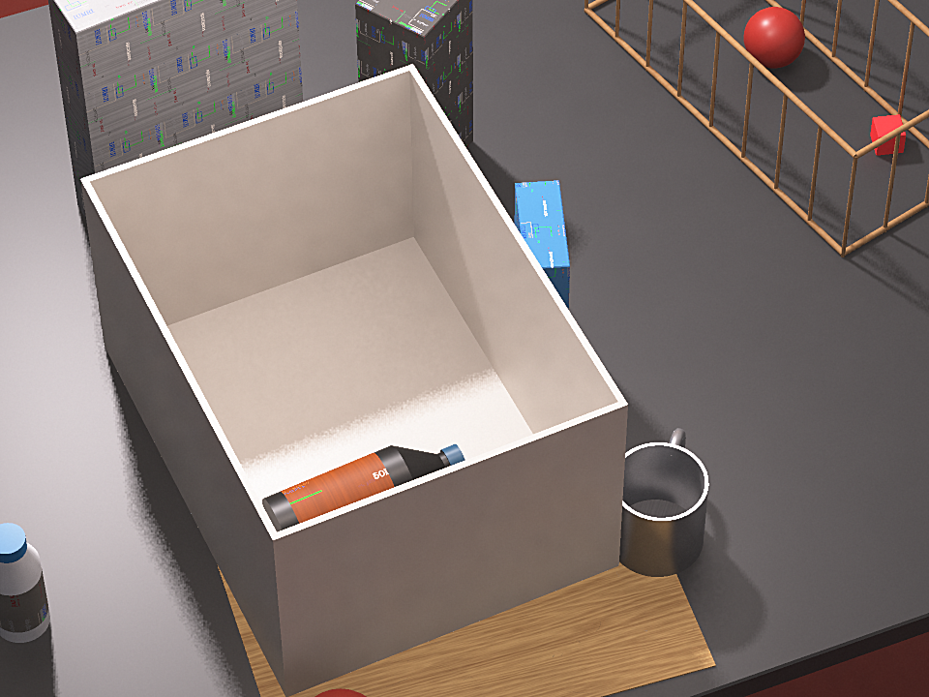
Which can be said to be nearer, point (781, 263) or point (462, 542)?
point (462, 542)

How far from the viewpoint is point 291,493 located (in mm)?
2740

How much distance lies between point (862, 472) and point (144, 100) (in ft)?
2.264

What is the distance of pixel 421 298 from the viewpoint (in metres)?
2.955

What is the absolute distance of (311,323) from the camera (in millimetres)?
2938

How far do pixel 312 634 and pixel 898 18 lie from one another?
916mm

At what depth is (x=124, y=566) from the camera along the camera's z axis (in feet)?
9.135

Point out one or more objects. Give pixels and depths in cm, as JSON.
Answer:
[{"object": "mug", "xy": [663, 507], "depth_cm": 281.3}, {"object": "ball", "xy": [774, 37], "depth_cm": 308.8}]

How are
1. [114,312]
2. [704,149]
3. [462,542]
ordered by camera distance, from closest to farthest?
[462,542] → [114,312] → [704,149]

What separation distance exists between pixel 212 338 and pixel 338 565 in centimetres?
39.7

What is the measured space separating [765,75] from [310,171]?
0.412 m

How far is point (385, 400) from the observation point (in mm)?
2885

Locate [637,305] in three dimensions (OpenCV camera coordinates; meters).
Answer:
(0.152, -0.038, 2.955)

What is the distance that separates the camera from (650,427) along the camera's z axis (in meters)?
2.872

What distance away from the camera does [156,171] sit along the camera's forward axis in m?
2.781

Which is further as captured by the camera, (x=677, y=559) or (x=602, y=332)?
(x=602, y=332)

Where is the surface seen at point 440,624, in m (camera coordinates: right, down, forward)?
(-0.019, 0.224, 2.725)

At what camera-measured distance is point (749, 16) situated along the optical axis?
3.172m
